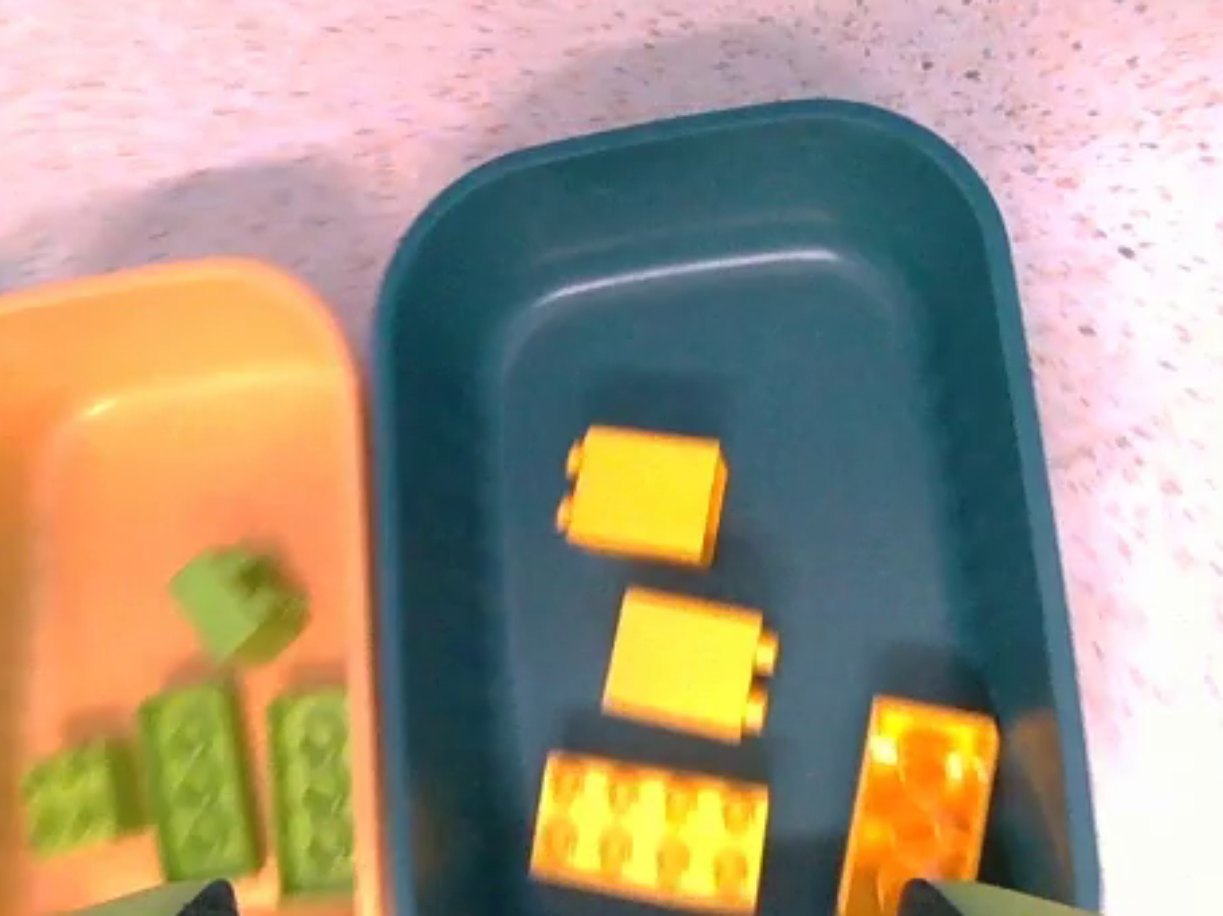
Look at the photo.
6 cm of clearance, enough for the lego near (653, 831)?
Yes.
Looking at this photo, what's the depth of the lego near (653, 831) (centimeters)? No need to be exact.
29
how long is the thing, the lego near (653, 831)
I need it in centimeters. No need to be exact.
6
